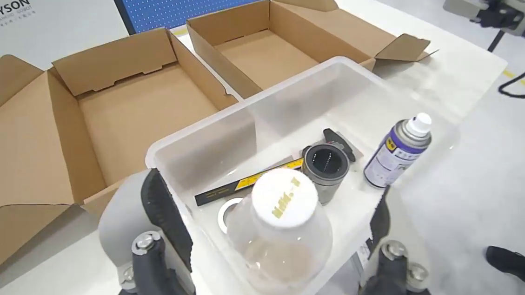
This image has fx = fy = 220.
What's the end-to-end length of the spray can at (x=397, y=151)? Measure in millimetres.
113 mm
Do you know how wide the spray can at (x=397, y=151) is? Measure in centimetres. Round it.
4 cm
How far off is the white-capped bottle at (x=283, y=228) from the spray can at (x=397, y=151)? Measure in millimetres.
214 mm
